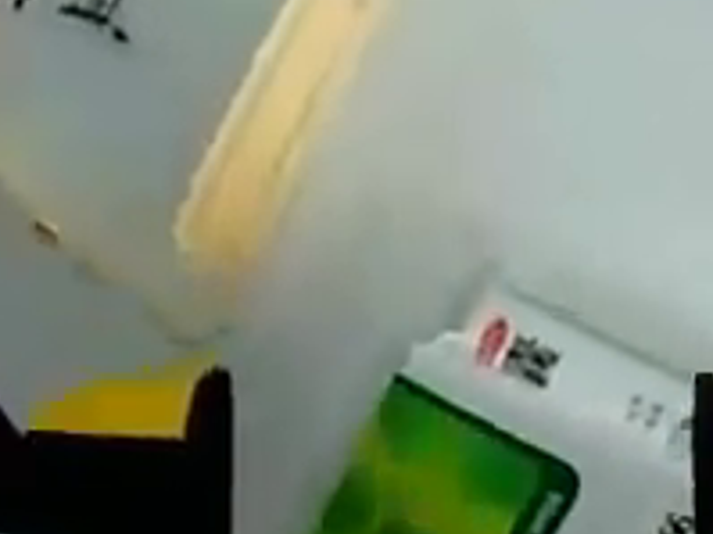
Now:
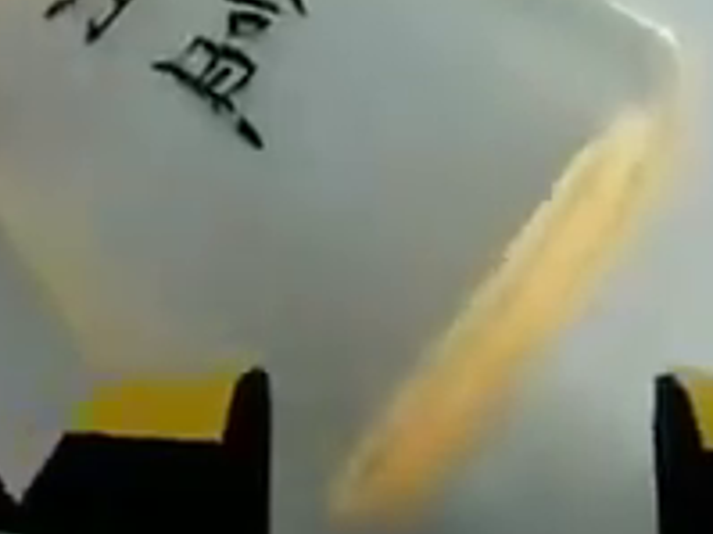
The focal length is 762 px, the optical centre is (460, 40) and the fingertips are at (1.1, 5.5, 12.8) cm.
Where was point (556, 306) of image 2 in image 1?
[309, 92]
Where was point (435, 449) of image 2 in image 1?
[240, 208]
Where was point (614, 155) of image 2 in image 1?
out of view
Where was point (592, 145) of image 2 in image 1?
out of view
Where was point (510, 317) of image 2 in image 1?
[271, 97]
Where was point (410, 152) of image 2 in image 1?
[216, 17]
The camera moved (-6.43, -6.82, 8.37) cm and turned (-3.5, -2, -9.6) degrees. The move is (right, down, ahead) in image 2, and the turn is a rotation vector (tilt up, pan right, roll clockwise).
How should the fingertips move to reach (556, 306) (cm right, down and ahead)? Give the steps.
Same point in image 1: (309, 92)
Lens distortion: small
Corrected for the turn = (309, 92) rotated by (3.5, 2, 9.6) degrees = (334, 22)
Disparity in y = 22 - 306 = -284 px
Pixels from centre = 22 - 40 = -18 px
Depth = (focal length * move down - pixels from centre * move ahead) / disparity = (762 * (-6.82) - (-18) * 8.37) / (-284) = (-5196.84 - (-150.66)) / (-284) = -5046.18 / (-284) = 17.8 cm
Right of the camera: about 2.4 cm
Down from the camera: about 6.5 cm
From the fingertips = (right, down, depth) - fingertips = (2.4, 6.5, 17.8) - (1.1, 5.5, 12.8) = (1.3, 1.0, 5.0) cm
Between the fingers? no
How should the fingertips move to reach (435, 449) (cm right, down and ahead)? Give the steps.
Same point in image 1: (240, 208)
Lens distortion: too large to triangulate
Depth: about 16.5 cm
Right of the camera: about -0.6 cm
Down from the camera: about 9.9 cm
From the fingertips = (right, down, depth) - fingertips = (-0.6, 9.9, 16.5) - (1.1, 5.5, 12.8) = (-1.7, 4.4, 3.7) cm
Between the fingers? no
